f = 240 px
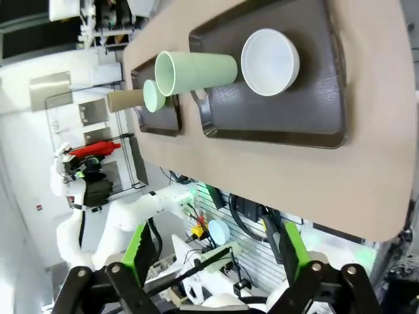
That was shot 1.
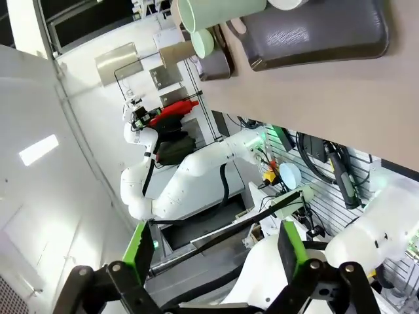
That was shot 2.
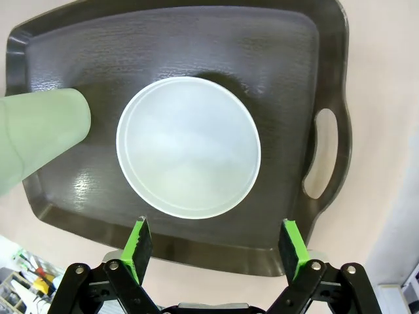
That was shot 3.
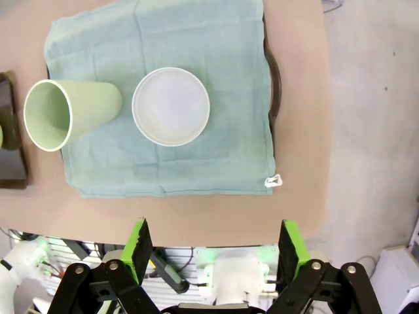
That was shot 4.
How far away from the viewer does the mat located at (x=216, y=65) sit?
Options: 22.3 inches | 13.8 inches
13.8 inches

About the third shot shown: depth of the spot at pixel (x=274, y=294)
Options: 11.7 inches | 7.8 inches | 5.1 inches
11.7 inches

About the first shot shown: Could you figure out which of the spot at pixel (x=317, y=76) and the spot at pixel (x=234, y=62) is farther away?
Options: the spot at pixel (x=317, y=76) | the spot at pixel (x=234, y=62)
the spot at pixel (x=234, y=62)

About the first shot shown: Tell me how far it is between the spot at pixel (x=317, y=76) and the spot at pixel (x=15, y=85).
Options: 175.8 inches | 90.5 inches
175.8 inches

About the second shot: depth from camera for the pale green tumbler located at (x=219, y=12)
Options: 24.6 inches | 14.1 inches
14.1 inches

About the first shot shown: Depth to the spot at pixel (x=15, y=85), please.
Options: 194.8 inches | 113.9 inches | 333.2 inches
113.9 inches

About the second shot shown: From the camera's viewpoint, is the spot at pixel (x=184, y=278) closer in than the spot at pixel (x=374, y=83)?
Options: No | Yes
No

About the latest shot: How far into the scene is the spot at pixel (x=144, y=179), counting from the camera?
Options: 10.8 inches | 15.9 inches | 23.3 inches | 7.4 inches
15.9 inches

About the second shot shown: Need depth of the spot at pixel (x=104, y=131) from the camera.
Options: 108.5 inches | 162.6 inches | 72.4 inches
162.6 inches

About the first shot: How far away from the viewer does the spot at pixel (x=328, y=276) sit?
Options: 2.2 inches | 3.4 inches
3.4 inches

